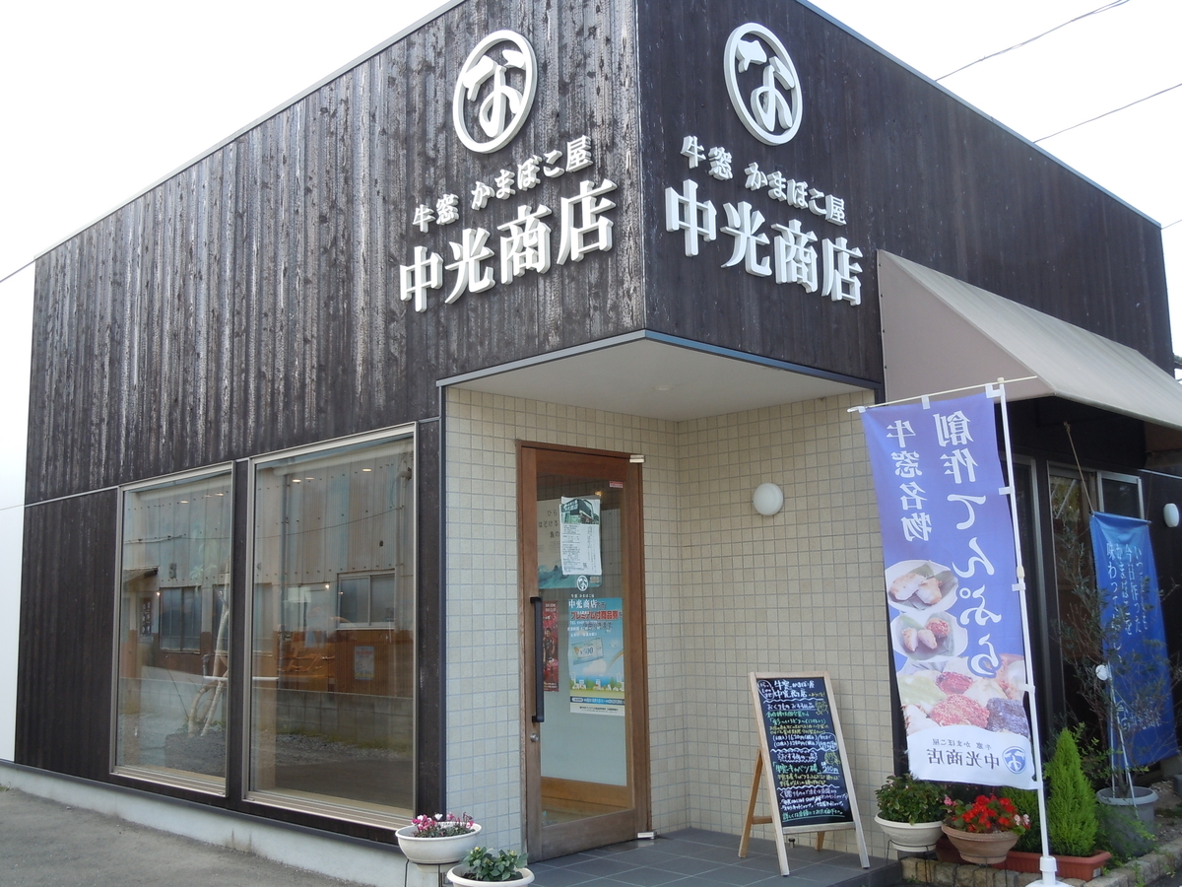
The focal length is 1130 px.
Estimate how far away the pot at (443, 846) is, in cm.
472.0
